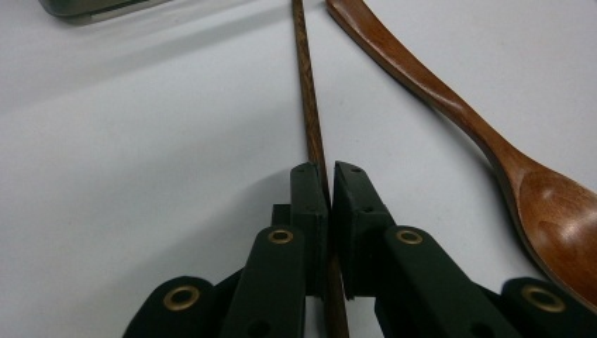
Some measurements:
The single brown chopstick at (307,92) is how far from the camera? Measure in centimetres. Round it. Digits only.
13
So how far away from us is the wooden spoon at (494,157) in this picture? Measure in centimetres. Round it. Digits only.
12
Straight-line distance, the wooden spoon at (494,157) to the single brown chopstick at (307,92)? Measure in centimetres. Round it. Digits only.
8
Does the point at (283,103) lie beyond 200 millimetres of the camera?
nope
